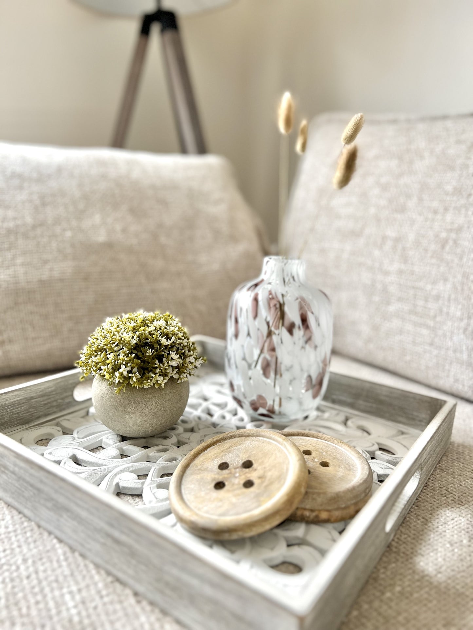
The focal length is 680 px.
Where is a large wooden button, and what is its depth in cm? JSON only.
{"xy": [238, 484], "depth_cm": 49.0}
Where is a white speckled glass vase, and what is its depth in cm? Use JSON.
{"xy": [279, 343], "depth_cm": 62.5}
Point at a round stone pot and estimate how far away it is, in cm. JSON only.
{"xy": [140, 406], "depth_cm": 57.8}
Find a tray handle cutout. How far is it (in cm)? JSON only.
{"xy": [402, 501], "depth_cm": 52.0}
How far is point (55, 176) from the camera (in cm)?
79.6
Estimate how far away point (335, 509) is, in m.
0.489
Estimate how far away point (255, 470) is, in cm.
50.0
